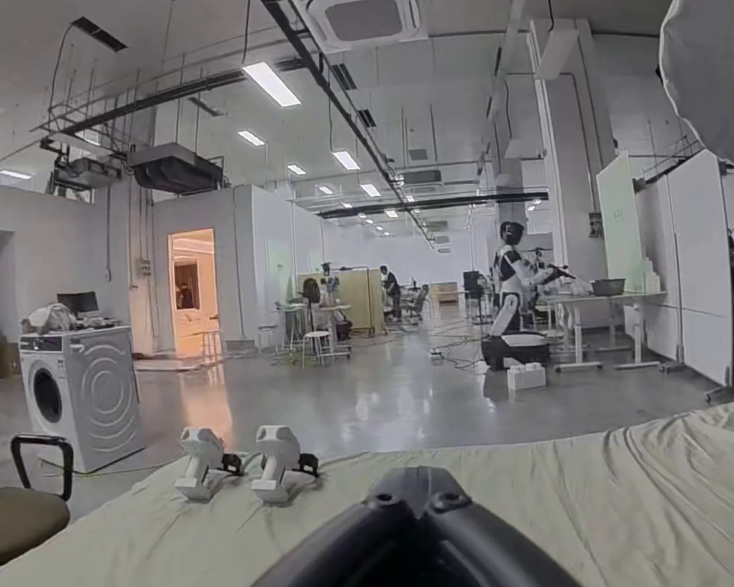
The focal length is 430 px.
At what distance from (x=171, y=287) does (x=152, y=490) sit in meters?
7.05

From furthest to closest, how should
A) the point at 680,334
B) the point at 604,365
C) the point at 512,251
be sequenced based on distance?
the point at 512,251 → the point at 604,365 → the point at 680,334

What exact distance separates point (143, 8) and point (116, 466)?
5.86 metres

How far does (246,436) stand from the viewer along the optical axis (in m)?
2.99

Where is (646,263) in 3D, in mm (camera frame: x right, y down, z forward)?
(2664, -288, 3498)

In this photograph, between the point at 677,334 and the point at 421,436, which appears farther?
the point at 677,334

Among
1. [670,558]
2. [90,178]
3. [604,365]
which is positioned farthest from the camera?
[90,178]

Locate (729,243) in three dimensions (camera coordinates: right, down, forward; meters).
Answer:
(2.397, -0.333, 2.149)

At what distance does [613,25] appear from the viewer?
5.11 metres

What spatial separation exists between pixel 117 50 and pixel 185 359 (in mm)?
5179

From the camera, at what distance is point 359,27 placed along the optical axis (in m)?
3.30

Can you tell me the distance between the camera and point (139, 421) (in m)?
2.54

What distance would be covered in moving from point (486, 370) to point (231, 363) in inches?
149.08

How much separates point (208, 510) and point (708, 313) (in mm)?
3399

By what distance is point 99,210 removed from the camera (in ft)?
22.55

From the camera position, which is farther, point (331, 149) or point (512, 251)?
point (331, 149)

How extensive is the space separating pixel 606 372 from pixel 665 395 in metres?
0.96

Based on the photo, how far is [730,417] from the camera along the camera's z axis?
91.8 cm

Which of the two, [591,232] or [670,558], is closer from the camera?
[670,558]

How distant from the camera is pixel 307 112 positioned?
23.468 feet

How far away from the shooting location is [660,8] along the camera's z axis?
4.39m

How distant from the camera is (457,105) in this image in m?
7.37

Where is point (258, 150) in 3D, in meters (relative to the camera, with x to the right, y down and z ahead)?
(-2.143, -2.752, 7.899)
